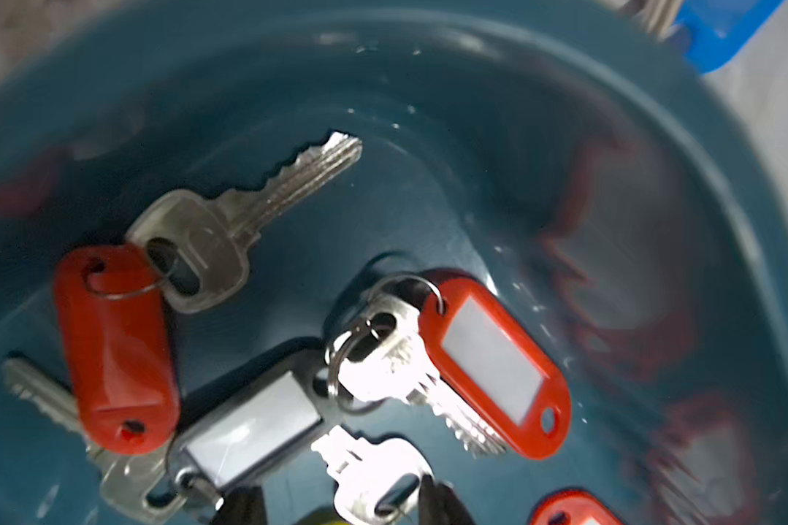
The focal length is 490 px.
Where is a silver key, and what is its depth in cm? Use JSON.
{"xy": [210, 229], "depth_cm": 10.3}
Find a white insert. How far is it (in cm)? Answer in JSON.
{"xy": [478, 345], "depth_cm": 11.5}
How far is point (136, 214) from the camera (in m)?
0.10
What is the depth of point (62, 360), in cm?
11.0
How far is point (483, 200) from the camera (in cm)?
10.3
